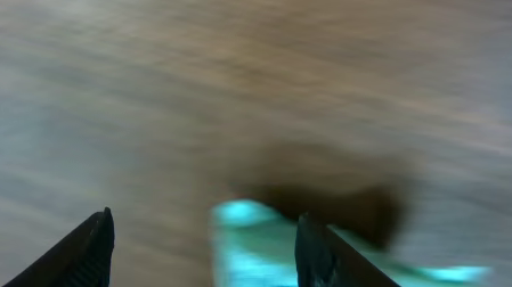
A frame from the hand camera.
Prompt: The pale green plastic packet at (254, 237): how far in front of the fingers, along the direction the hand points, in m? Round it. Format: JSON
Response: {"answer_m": 0.03}

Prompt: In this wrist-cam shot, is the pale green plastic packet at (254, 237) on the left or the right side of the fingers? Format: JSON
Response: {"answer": "right"}

